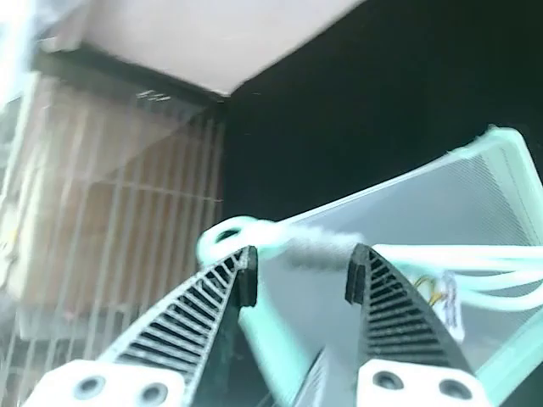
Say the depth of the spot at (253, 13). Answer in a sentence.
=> The spot at (253, 13) appears at a camera distance of 52.6 centimeters.
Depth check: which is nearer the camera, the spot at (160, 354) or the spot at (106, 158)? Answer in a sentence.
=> Of the spot at (160, 354) and the spot at (106, 158), nearest the camera position is the spot at (160, 354).
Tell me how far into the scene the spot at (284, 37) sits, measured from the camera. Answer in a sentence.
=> The spot at (284, 37) appears at a camera distance of 58.0 centimeters.
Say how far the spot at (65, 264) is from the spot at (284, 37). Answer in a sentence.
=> Going straight from the spot at (65, 264) to the spot at (284, 37) covers 44.2 centimeters.
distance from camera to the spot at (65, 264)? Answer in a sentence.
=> The spot at (65, 264) appears at a camera distance of 49.7 centimeters.
